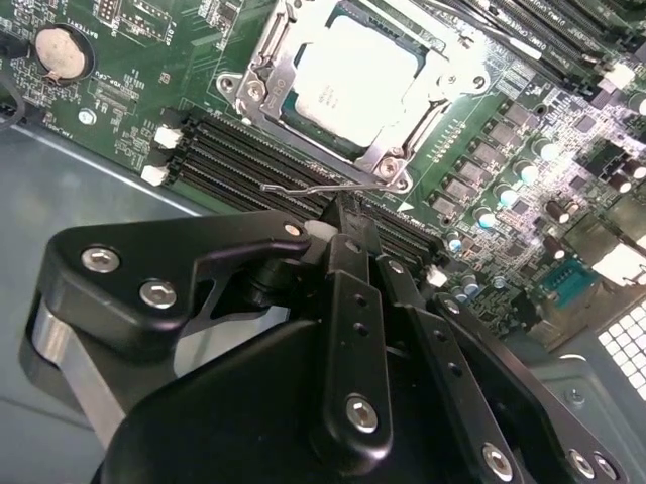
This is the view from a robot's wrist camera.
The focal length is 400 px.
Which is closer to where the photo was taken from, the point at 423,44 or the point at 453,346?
The point at 453,346.
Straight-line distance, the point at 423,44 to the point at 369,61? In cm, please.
2.3 centimetres.
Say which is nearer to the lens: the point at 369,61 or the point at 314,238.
The point at 314,238.
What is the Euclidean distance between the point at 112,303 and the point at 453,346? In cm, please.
7.1 centimetres.
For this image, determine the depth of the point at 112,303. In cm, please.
6.4 centimetres.
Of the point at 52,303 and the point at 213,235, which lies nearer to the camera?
The point at 52,303.
